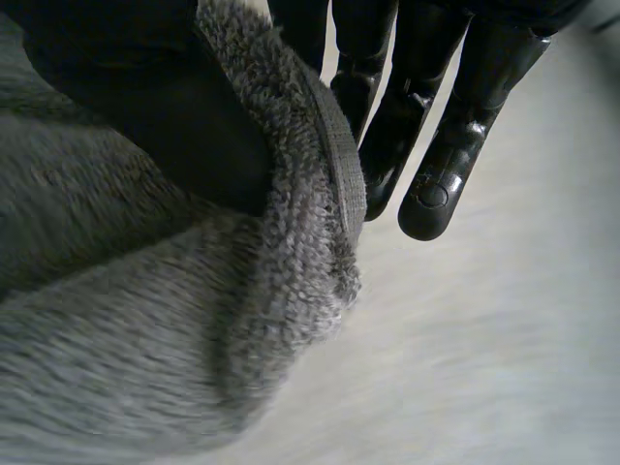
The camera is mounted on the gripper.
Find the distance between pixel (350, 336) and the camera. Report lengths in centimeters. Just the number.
64.6
